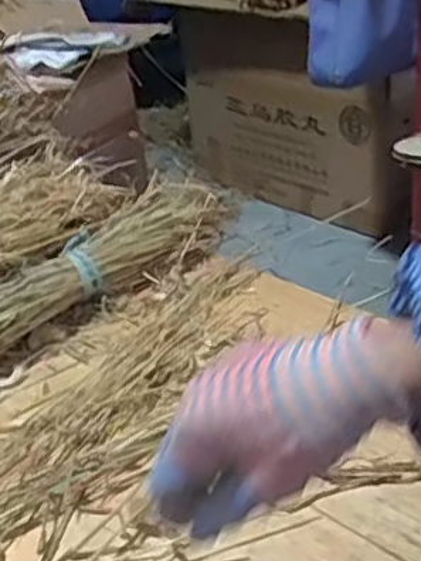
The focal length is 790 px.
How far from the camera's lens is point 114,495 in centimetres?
58.9

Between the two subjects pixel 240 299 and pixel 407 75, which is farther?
pixel 407 75

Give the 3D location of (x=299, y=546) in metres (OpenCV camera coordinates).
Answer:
(0.060, 0.179, 0.529)

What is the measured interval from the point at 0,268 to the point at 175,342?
178 millimetres

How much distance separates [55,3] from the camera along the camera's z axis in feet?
5.931

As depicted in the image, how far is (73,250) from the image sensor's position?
2.688 ft

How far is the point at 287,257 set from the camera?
205.5cm

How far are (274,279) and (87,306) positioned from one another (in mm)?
195

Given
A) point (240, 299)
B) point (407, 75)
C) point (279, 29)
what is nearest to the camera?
point (240, 299)

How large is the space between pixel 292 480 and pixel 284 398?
3.8 centimetres

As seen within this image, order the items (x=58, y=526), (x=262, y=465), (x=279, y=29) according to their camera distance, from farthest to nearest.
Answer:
(x=279, y=29), (x=58, y=526), (x=262, y=465)

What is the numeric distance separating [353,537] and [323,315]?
0.272m

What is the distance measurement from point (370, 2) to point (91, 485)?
1339 mm

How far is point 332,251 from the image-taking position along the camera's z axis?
2042mm

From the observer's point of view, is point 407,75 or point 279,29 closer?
point 407,75

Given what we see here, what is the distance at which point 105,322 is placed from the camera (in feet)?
2.613

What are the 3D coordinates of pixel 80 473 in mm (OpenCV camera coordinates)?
(-96, 143, 588)

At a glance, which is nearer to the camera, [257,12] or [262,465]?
[262,465]

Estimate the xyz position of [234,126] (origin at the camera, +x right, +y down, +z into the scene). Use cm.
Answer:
(7.8, -49.1, 252.6)

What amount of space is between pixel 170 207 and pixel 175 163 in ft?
6.461

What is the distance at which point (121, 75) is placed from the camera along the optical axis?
181.8 centimetres

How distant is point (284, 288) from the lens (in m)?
0.816

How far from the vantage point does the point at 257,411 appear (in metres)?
0.360
